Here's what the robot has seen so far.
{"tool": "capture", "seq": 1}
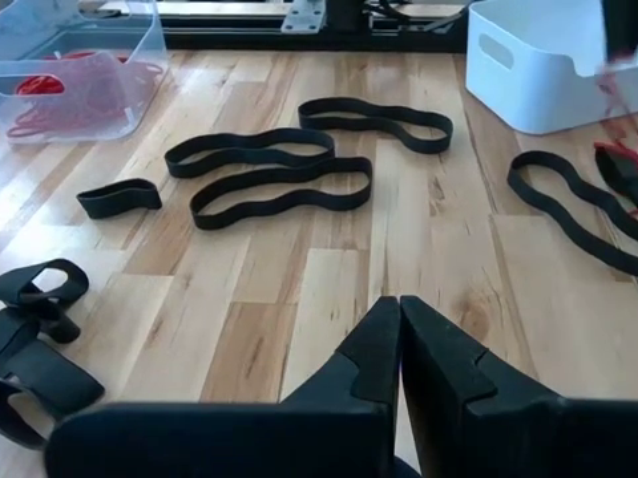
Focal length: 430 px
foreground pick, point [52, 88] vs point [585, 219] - point [585, 219]
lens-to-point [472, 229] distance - 31.1 centimeters
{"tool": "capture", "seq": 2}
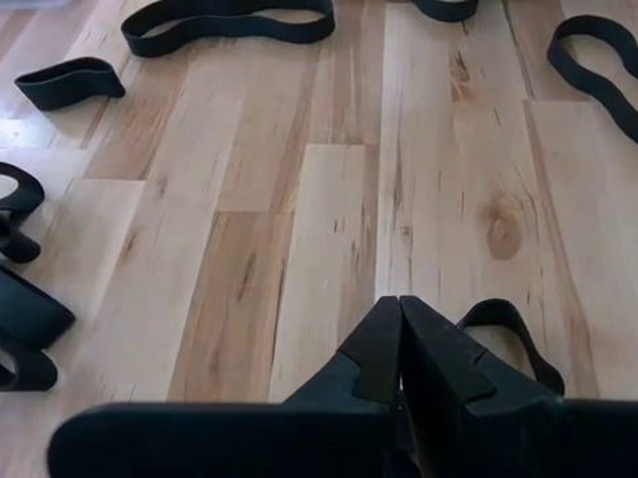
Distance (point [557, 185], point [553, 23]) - 14.9 centimeters
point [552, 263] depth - 20.3 centimeters
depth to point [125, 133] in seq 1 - 43.2 centimeters
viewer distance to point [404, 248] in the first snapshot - 30.2 centimeters
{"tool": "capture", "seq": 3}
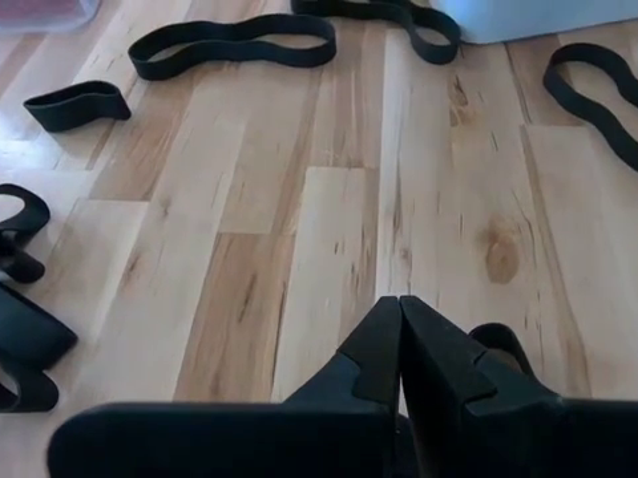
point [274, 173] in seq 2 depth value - 24.8 centimeters
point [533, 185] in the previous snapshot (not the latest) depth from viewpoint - 22.7 centimeters
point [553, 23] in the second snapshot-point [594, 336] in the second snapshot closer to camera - point [594, 336] in the second snapshot
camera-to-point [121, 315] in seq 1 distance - 28.3 centimeters
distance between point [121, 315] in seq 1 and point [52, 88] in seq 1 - 23.4 centimeters
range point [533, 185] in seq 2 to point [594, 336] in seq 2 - 8.7 centimeters
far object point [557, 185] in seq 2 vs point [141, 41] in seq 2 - point [141, 41] in seq 2
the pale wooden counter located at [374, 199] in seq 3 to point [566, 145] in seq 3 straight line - 12.8 centimeters
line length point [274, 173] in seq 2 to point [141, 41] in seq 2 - 14.3 centimeters
